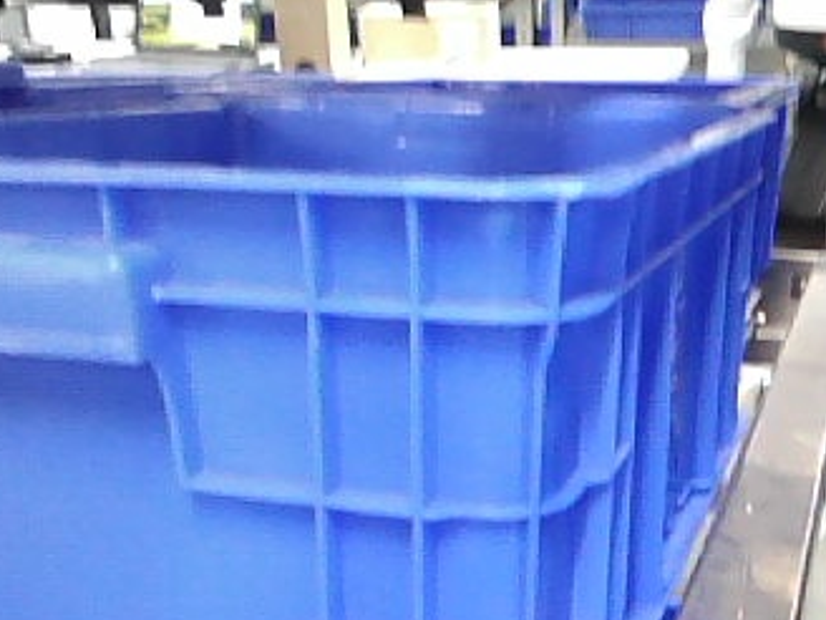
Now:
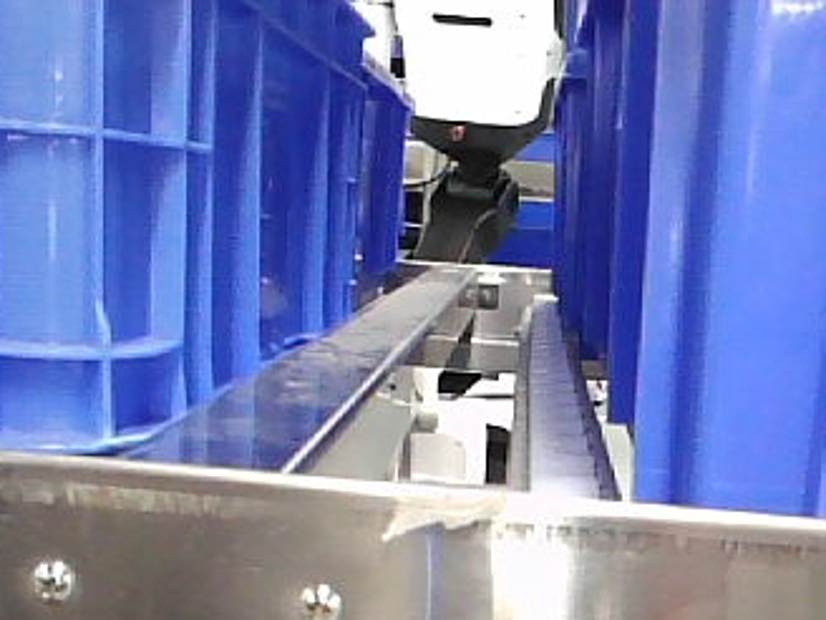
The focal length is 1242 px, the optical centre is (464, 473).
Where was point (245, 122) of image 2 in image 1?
[659, 363]
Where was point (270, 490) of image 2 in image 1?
out of view
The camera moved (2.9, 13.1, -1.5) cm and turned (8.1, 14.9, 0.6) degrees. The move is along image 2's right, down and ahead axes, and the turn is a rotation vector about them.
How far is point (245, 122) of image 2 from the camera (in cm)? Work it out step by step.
Same point in image 1: (659, 363)
Lens distortion: small
Corrected for the turn = (659, 363) rotated by (-8.1, -14.9, -0.6) degrees = (333, 540)
Parallax in y = 540 - 122 = 418 px
Pixels from centre = 540 - 473 = 67 px
Depth = (focal length * move down - pixels from centre * move ahead) / parallax = (1242 * 13.1 - 67 * (-1.5)) / 418 = (16270.2 - (-100.5)) / 418 = 16370.7 / 418 = 39.2 cm
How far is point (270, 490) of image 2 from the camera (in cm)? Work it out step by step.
Same point in image 1: out of view, so can't triangulate
Depth: about 24.9 cm
